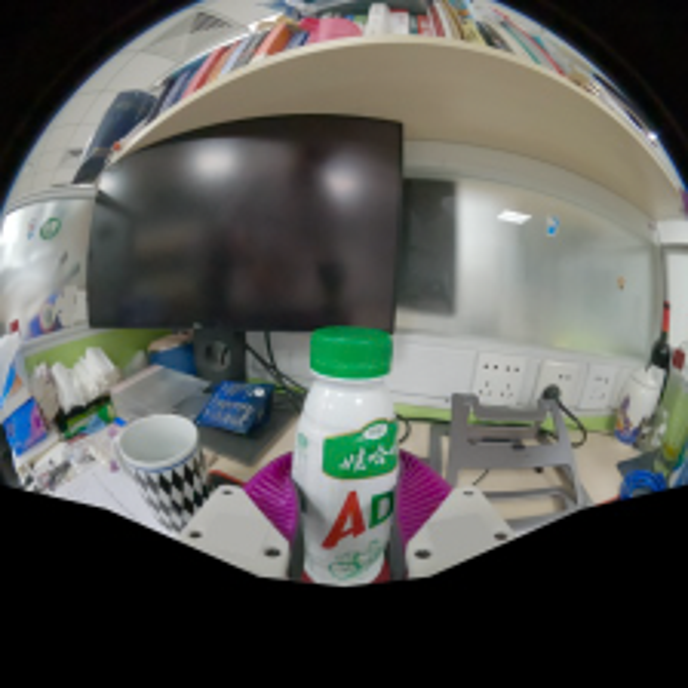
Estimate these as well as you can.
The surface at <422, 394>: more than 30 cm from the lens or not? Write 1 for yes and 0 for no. 1
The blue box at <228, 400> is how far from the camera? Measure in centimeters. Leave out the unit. 37.0
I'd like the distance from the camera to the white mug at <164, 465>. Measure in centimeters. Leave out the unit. 14.3
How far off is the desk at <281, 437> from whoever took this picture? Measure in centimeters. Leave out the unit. 37.1
